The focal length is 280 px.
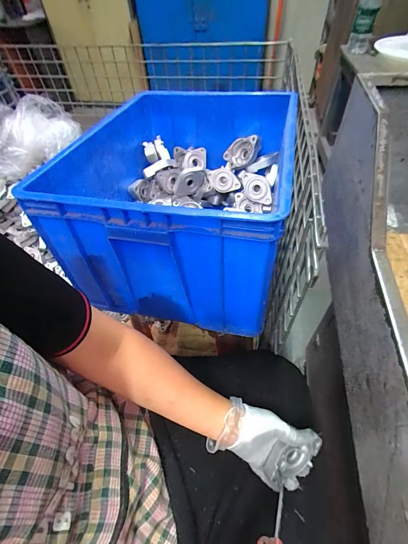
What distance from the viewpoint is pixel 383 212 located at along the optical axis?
0.351 meters

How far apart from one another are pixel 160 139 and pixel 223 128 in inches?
7.08

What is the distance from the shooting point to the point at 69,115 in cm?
119.1

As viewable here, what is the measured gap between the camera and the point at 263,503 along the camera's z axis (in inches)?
17.42

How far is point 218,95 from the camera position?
28.80 inches

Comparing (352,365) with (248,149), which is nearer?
(352,365)

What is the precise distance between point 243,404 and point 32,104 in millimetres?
1375

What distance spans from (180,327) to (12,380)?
911 millimetres

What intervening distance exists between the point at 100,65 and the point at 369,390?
1301 millimetres

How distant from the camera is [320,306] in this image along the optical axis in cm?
117.2

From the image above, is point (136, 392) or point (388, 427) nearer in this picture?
point (388, 427)

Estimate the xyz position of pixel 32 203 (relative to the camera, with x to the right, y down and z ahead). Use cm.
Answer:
(-25.9, -10.3, 42.2)

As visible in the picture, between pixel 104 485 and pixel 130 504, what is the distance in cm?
3.8

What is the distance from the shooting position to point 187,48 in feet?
3.317

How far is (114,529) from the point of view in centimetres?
30.1

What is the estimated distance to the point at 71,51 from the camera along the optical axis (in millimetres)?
1042

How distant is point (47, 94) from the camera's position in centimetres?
117.5

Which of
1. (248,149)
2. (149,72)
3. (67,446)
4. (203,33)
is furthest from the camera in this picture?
(203,33)

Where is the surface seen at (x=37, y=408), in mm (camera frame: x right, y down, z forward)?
(-132, 108, 220)

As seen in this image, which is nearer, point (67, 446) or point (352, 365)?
point (67, 446)

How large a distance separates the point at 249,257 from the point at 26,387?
0.302 meters

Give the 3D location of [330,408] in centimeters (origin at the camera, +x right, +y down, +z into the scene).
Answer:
(33.5, 36.1, 74.1)

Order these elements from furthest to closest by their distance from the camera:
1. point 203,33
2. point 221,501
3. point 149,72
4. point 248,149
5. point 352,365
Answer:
point 203,33 > point 149,72 > point 248,149 > point 221,501 > point 352,365
